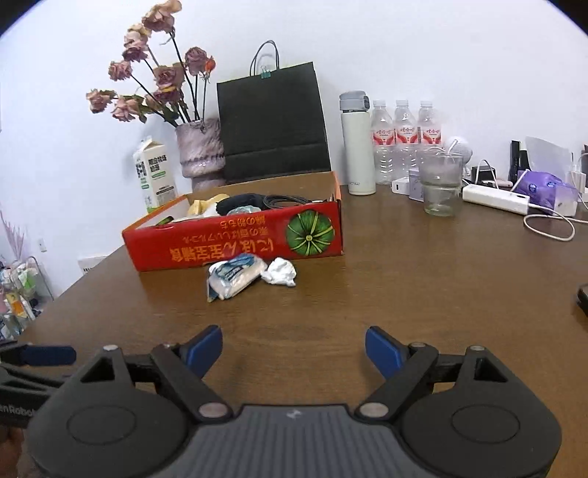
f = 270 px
Operator: will need to grip the crumpled white paper ball, how wide is it
[A] 5.2cm
[B] 3.5cm
[C] 7.8cm
[D] 11.5cm
Robot: [B] 3.5cm
Operator: Is the power strip farther from the camera than the white flask, or is it the other way around?
[A] the white flask
[B] the power strip
Robot: [A] the white flask
Operator: Tell me how far into the scene the milk carton sits, measured from the camera.
[A] 27.6cm
[B] 59.3cm
Robot: [B] 59.3cm
Operator: I want to know how far the red cardboard box is from the camera.
[A] 6.7cm
[B] 11.6cm
[C] 33.9cm
[D] 19.8cm
Robot: [C] 33.9cm
Operator: Depth estimate for the crumpled white paper ball, please.
[A] 29.3cm
[B] 61.4cm
Robot: [A] 29.3cm
Operator: Hey, which is nearer the camera, the blue-and-white packet or the black paper bag?
[A] the black paper bag
[B] the blue-and-white packet
Robot: [B] the blue-and-white packet
